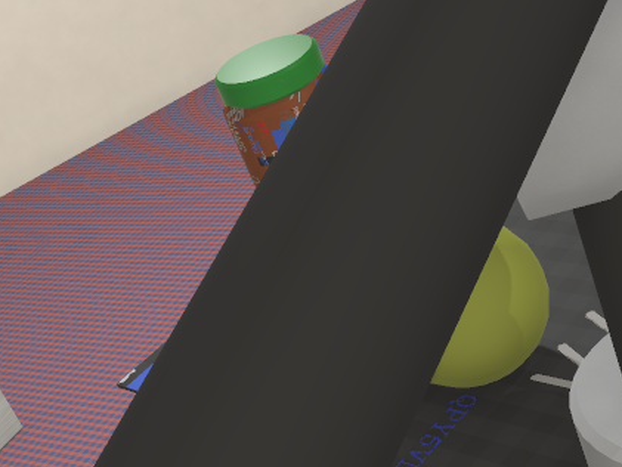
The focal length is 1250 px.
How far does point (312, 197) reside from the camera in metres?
0.311

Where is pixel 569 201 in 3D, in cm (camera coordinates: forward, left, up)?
(41.9, -8.7, 1.1)

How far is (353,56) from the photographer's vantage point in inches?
13.43

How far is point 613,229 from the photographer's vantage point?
1.409ft

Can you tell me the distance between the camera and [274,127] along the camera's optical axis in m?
0.644

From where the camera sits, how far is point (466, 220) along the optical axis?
0.320m

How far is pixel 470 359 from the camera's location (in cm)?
55.0

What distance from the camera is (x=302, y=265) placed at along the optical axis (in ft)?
0.988

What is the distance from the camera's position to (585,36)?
0.366 meters

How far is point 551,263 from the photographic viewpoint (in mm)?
653
